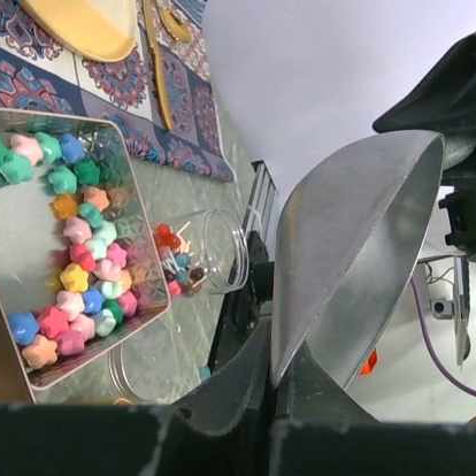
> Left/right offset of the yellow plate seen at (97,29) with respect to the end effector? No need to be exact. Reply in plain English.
The sideways correction needed to align the end effector with the yellow plate seen at (97,29) is 20 cm to the left.
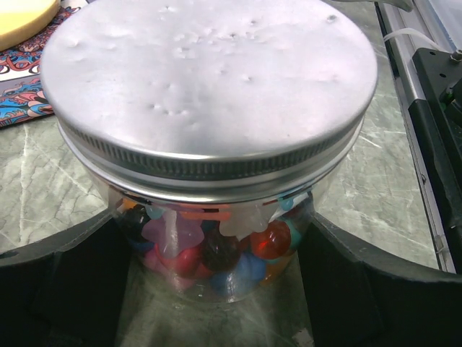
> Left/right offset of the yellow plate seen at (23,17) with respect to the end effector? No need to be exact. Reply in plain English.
The sideways correction needed to align the end effector with the yellow plate seen at (23,17) is 17 cm to the left.
